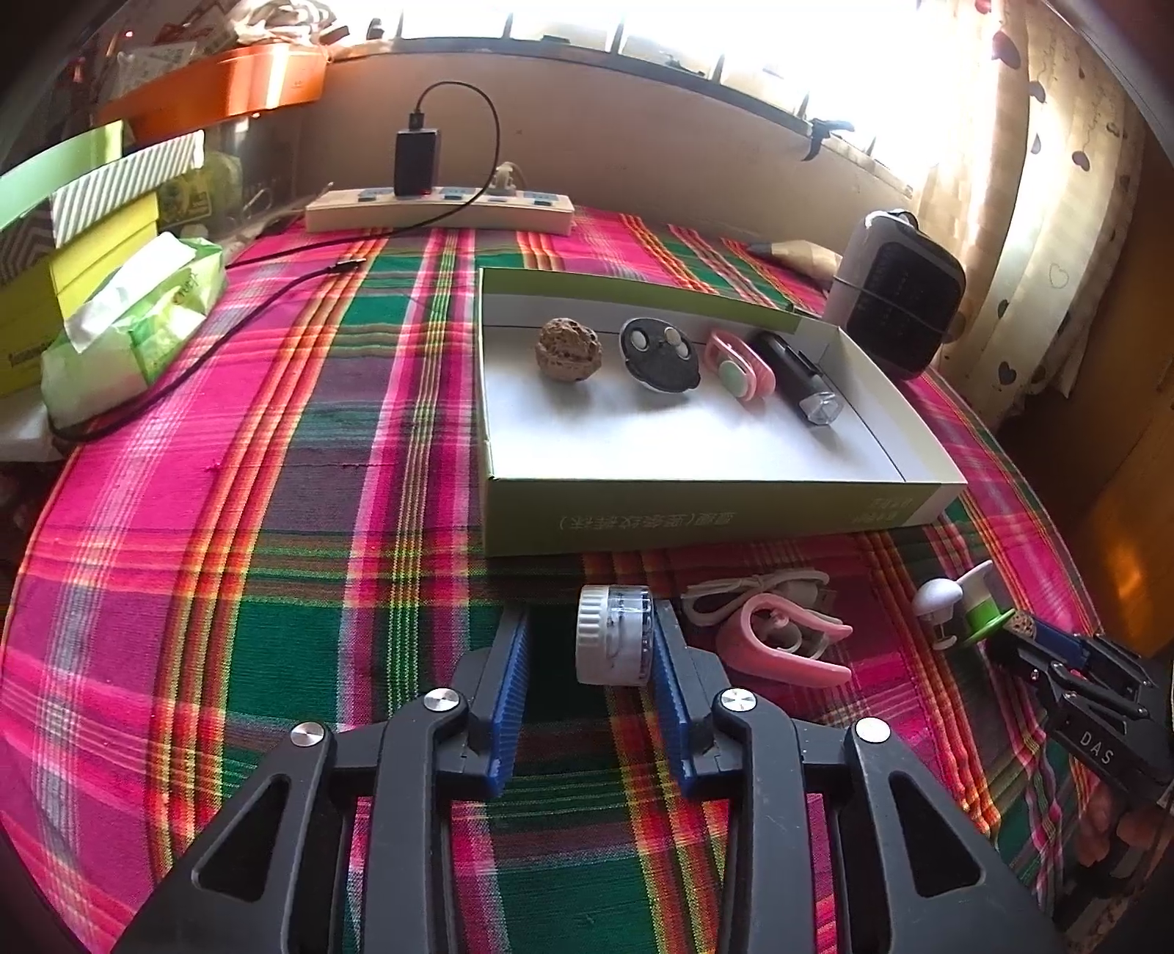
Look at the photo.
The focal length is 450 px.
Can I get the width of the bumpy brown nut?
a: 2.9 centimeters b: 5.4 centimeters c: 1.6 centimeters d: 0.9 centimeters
a: 2.9 centimeters
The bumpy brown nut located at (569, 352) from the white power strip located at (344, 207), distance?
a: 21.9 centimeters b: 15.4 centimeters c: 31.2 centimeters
c: 31.2 centimeters
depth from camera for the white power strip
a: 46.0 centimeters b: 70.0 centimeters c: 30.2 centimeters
c: 30.2 centimeters
